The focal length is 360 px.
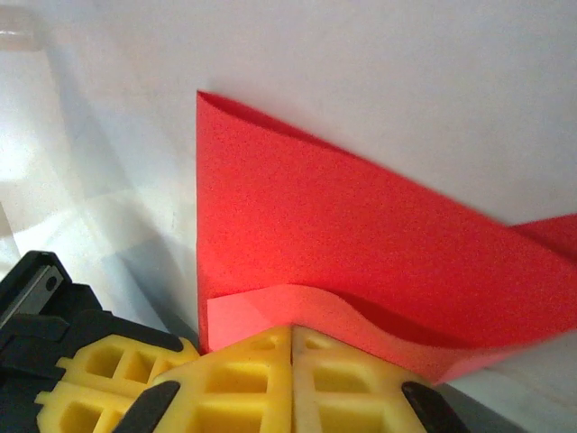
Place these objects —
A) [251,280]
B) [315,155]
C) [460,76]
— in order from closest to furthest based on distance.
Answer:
[460,76] → [315,155] → [251,280]

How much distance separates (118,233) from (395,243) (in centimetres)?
15.3

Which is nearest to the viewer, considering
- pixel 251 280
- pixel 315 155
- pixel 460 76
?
pixel 460 76

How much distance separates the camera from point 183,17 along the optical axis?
0.291 feet

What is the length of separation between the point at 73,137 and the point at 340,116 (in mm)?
169

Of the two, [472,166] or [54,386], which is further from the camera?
[54,386]

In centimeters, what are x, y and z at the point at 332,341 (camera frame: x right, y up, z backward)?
(1.0, -2.9, -8.1)

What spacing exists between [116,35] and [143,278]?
0.106m

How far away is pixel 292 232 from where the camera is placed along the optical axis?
0.267 feet

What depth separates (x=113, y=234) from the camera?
0.184m

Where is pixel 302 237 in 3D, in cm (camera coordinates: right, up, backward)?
(0.4, -0.5, -8.0)

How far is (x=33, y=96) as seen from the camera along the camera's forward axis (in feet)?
0.705

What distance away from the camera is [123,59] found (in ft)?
0.386

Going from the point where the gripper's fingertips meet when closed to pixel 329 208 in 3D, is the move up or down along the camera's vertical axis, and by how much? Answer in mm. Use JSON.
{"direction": "up", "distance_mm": 35}

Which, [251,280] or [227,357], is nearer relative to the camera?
[227,357]

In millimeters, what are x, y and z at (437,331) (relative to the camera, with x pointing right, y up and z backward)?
(27, -21, -64)

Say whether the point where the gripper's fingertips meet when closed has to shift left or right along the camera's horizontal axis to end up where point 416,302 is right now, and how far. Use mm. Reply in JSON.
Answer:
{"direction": "right", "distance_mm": 23}

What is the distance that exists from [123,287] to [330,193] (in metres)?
0.170

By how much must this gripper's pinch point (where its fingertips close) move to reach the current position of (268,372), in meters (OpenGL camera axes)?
(-0.005, 0.003, 0.025)

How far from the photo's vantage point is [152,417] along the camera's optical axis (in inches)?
2.14

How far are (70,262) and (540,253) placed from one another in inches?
12.89

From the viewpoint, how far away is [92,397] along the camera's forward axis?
0.109 metres

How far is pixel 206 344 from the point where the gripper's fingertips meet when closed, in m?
0.051

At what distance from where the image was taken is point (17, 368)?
11.0 cm

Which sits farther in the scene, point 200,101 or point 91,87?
point 91,87

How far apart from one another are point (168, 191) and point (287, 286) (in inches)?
2.38

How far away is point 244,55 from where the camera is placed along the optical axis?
78 millimetres
